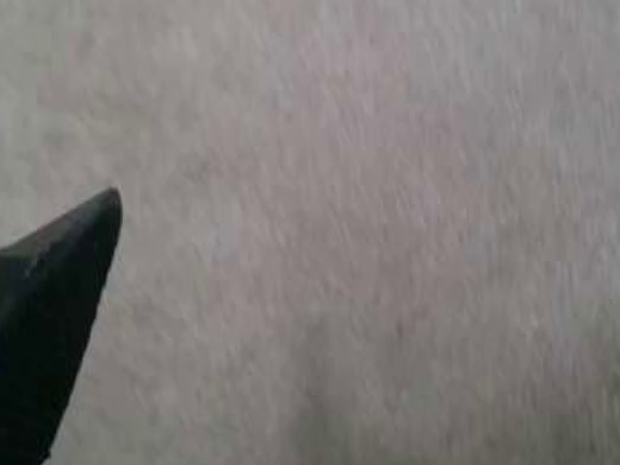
Could you estimate how far the spot at <467, 225> is from the camera (centimetres)? Tell me briefly.
23.4 cm or so.
The spot at <370, 352> — depth (centimetres)? Answer in a sentence.
The depth is 21.6 cm.
Estimate the camera's range to the spot at <541, 91>. I need it in centimetres. Tell me briefly.
Estimated at 25.8 cm.
As seen in the photo, which lies farther from the camera: the spot at <471, 116> or the spot at <353, 379>? Tell me briefly.
The spot at <471, 116>, by depth.
Which is farther out, the spot at <367, 354> or the spot at <33, 129>? Tell me briefly.
Probably the spot at <33, 129>.
How far is the spot at <467, 225> located from the spot at <367, 354> (centimetres)? Answer in a sentence.
I'd say 5.9 cm.
